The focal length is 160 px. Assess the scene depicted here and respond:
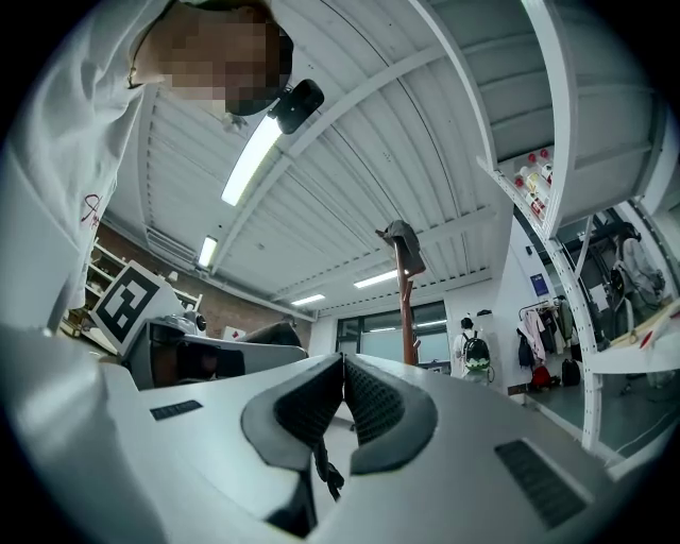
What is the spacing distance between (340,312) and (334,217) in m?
3.388

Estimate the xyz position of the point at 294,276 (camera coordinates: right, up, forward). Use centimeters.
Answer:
(-113.0, -6.1, 375.3)

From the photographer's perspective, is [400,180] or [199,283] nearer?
[400,180]

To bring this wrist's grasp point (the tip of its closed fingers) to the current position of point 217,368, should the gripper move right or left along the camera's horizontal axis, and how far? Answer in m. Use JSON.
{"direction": "left", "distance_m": 0.075}

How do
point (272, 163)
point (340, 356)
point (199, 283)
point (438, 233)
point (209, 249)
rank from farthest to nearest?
point (199, 283) → point (209, 249) → point (438, 233) → point (272, 163) → point (340, 356)

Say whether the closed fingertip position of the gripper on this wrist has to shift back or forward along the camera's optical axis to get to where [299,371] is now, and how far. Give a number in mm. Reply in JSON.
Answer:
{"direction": "back", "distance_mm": 32}

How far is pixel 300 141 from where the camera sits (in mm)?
1192

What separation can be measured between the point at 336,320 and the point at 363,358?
16.414 feet

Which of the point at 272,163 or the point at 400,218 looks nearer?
the point at 272,163

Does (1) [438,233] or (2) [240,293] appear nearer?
(1) [438,233]

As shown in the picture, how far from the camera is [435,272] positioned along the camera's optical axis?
3196 mm

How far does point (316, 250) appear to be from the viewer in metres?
2.883

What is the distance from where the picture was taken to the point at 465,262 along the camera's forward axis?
2790 mm

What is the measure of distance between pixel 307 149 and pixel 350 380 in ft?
6.519

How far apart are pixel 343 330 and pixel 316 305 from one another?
1277 millimetres

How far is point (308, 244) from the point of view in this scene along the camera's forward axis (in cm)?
277.6

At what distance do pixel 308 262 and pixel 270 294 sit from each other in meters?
2.190

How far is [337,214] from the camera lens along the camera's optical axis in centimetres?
217.1

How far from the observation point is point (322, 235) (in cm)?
254.5

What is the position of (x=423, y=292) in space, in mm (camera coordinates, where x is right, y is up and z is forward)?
(2009, -457, 3704)

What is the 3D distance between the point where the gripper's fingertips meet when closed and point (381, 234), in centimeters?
69.3

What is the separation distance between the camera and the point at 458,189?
5.267ft

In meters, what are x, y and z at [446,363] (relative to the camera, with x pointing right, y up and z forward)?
(2.362, -2.025, 2.968)

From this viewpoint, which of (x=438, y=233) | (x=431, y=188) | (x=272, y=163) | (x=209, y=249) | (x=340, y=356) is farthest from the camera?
(x=209, y=249)

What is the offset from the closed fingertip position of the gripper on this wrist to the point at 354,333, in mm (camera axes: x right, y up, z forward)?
(372, -1693, 4480)

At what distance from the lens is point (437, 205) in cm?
186.5

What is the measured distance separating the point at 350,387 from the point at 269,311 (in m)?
5.401
